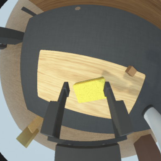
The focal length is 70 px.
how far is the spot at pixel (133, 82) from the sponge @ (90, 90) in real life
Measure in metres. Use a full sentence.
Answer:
The spot at pixel (133, 82) lies at a distance from the sponge @ (90, 90) of about 0.183 m.
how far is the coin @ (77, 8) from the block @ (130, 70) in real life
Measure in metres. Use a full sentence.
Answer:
The coin @ (77, 8) lies at a distance from the block @ (130, 70) of about 0.346 m.
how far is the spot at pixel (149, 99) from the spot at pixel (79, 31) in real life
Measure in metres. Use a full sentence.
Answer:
The spot at pixel (149, 99) lies at a distance from the spot at pixel (79, 31) of about 0.450 m.
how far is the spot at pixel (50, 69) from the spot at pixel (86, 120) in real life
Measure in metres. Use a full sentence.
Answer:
The spot at pixel (50, 69) lies at a distance from the spot at pixel (86, 120) of about 0.297 m.
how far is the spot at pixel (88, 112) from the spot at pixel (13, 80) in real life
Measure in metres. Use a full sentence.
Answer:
The spot at pixel (88, 112) lies at a distance from the spot at pixel (13, 80) of about 2.459 m.
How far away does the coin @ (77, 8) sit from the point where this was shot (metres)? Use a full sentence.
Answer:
From where the picture was taken, the coin @ (77, 8) is about 0.198 m away.
